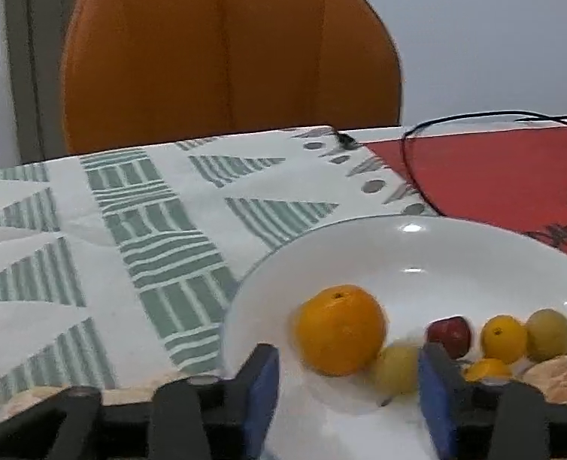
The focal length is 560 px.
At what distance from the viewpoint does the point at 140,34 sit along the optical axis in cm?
64.8

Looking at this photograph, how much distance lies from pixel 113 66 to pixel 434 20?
77.0cm

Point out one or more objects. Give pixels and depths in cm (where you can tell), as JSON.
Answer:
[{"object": "red fruit", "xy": [450, 333]}, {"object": "white plate", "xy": [508, 249], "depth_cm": 30.1}, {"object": "orange chair", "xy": [230, 46], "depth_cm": 74.6}]

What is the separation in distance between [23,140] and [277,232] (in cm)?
145.5

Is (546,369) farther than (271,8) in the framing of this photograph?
No

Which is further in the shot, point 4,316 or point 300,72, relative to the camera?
point 300,72

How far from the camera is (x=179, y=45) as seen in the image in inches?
27.24

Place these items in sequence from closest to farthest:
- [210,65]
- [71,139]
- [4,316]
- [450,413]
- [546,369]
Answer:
[450,413] < [546,369] < [4,316] < [71,139] < [210,65]

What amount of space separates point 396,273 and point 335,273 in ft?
0.123

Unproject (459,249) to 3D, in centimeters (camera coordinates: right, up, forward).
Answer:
(10.0, -1.1, 30.8)

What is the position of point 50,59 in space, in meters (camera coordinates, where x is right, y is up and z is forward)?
(-0.690, 0.490, 1.481)

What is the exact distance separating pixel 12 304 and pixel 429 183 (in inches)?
13.17

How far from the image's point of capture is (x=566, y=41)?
80.9 centimetres

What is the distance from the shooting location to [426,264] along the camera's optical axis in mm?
308

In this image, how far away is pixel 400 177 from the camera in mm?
419

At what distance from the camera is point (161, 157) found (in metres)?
0.462

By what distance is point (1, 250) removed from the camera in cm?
33.4

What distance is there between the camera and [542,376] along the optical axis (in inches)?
9.30
